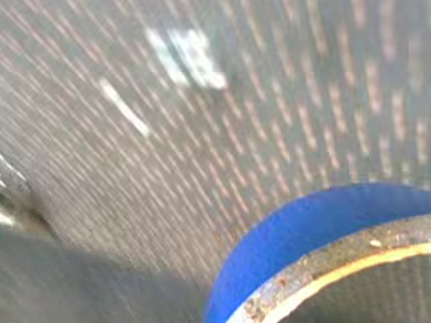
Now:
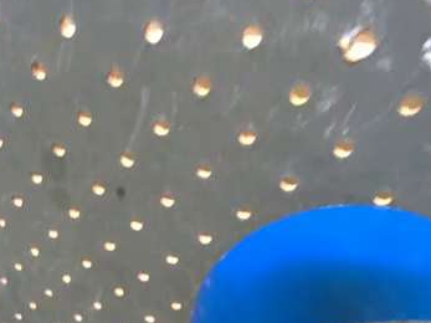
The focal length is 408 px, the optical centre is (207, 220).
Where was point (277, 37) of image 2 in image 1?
out of view
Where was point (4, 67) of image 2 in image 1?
out of view
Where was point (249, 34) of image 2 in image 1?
out of view
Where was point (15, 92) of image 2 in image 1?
out of view
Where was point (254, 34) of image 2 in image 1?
out of view
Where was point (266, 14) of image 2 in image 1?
out of view
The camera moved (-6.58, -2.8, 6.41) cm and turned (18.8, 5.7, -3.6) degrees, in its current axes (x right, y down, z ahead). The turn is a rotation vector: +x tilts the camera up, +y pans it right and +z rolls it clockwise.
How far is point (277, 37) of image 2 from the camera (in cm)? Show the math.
Match in image 1: out of view, so can't triangulate
Estimated depth ≈ 9.8 cm
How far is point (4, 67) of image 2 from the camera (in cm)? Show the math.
Match in image 1: out of view, so can't triangulate
Estimated depth ≈ 12.6 cm
